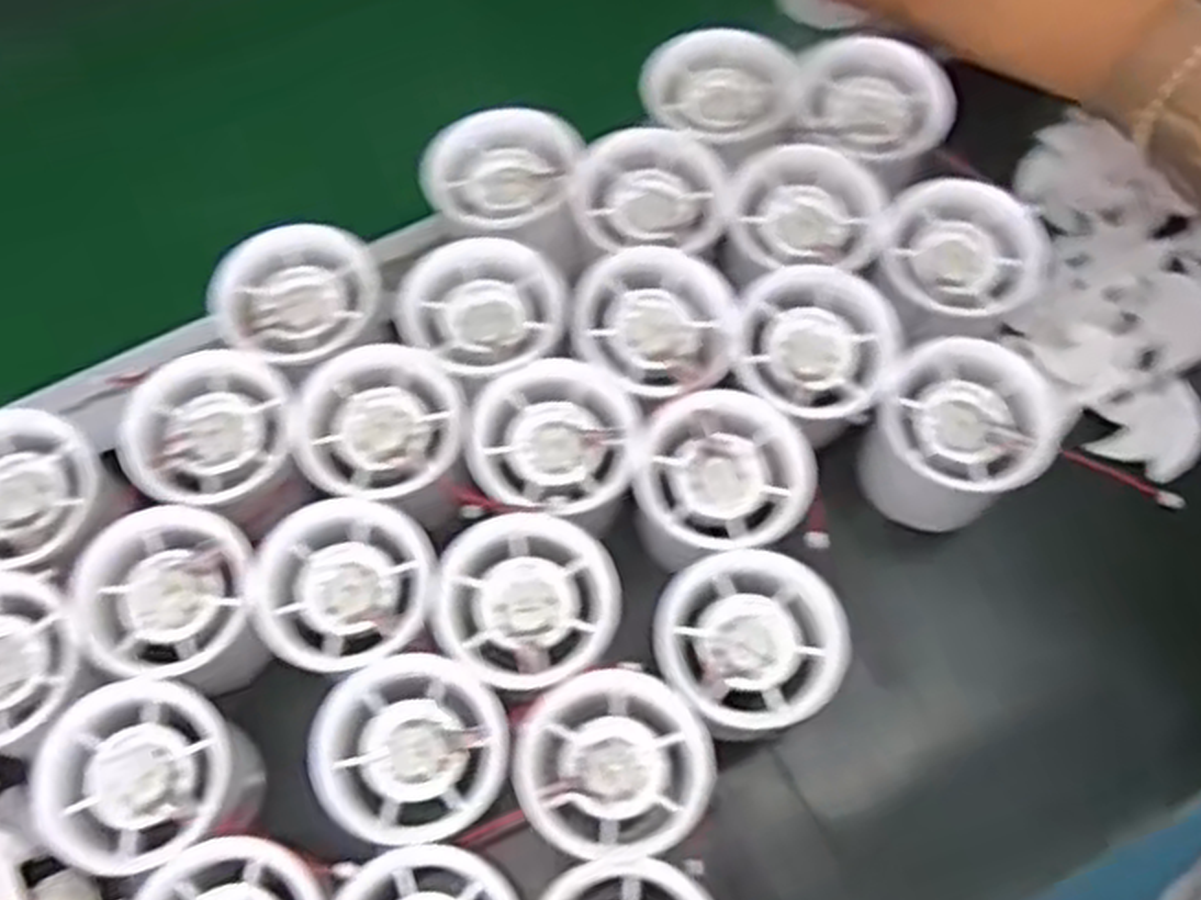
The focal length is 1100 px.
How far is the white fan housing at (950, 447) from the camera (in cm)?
40.0
